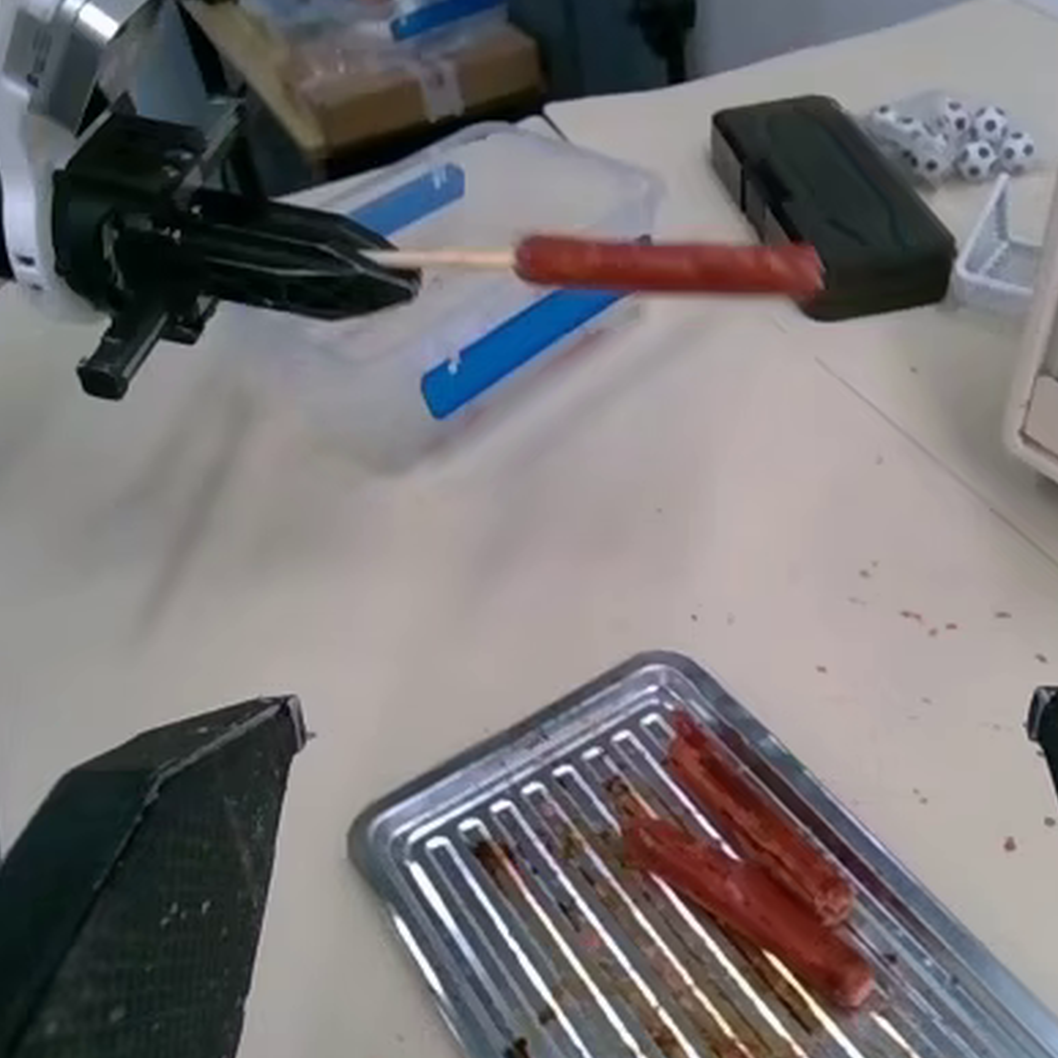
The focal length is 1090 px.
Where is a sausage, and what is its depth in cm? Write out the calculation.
Pixel: (714, 783)
Edges: (672, 741), (844, 917)
Apparent size = sqrt((844 - 672)^2 + (917 - 741)^2) = 246 px
Physical size ≈ 8.1 cm
Depth = focal length * physical size / apparent size = 1090 * 8.1 / 246 = 35.9 cm
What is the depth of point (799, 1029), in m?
0.310
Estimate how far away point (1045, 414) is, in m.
0.422
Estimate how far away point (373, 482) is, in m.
0.493
